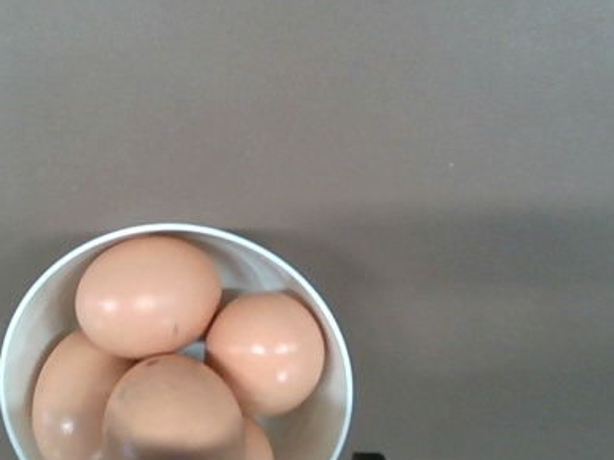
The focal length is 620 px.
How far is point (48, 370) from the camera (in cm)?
21.0
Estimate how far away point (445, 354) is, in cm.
24.8
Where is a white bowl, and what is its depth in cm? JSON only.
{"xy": [310, 433], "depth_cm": 21.9}
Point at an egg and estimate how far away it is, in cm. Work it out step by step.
Position in the image: (172, 421)
Opposite edges: (103, 437), (243, 437)
Size in the image = 243 - 103 = 140 px
Actual size ≈ 4.2 cm
Distance = focal length × actual size / size in the image = 620 × 4.2 / 140 = 18.6 cm
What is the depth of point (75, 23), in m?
0.23
